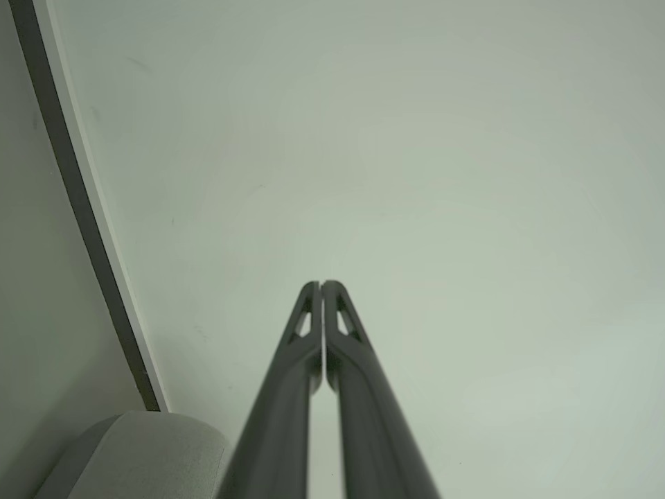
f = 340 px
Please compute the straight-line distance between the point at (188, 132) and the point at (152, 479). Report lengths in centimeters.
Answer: It comes to 59.6 cm.
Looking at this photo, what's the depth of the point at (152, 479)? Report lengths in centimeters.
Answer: The point at (152, 479) sits about 51.7 cm away.
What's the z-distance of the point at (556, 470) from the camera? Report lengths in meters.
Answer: 1.068 m, roughly.
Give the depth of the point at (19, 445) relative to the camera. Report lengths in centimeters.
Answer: Roughly 49.9 cm.
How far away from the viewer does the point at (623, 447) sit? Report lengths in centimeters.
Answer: Estimated at 101.5 cm.
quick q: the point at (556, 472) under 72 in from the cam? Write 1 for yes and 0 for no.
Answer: 1
